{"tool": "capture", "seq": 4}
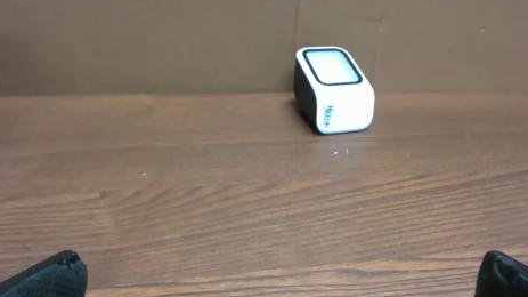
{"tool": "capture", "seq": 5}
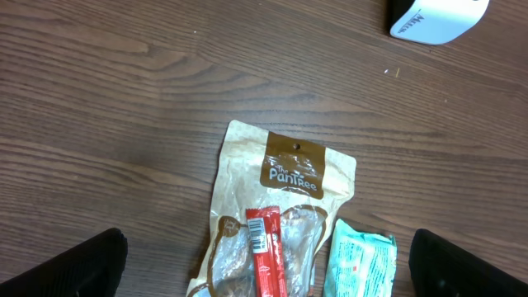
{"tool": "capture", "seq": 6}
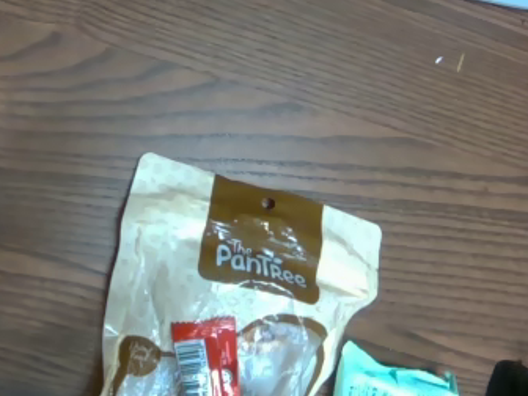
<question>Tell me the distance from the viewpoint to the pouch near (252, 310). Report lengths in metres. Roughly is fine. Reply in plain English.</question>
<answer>It's about 0.27 metres away.</answer>
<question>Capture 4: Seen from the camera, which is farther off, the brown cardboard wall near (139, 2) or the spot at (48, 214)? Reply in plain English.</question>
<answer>It would be the brown cardboard wall near (139, 2).</answer>
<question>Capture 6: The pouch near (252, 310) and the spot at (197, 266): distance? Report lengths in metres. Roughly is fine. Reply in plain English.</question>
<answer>Just about 0.04 metres.</answer>
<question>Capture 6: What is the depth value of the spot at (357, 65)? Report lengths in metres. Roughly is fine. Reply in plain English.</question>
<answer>It's 0.33 metres away.</answer>
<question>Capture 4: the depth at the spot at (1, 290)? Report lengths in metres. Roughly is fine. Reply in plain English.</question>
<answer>0.07 metres, roughly.</answer>
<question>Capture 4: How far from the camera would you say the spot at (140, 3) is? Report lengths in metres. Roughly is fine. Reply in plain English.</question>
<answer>Roughly 0.55 metres.</answer>
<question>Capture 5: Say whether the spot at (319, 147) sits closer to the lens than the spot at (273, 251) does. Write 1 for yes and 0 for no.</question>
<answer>0</answer>
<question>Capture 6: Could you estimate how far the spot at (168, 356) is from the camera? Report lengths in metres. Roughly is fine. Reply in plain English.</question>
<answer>I'd estimate 0.26 metres.</answer>
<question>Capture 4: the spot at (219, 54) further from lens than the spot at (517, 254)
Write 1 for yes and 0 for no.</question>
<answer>1</answer>
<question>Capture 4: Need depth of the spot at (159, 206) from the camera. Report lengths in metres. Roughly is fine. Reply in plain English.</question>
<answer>0.37 metres, roughly.</answer>
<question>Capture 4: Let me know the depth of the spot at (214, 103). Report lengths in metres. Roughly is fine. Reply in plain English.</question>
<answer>Roughly 0.59 metres from the viewpoint.</answer>
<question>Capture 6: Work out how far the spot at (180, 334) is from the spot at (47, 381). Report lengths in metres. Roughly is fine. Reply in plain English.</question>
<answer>Somewhere around 0.08 metres.</answer>
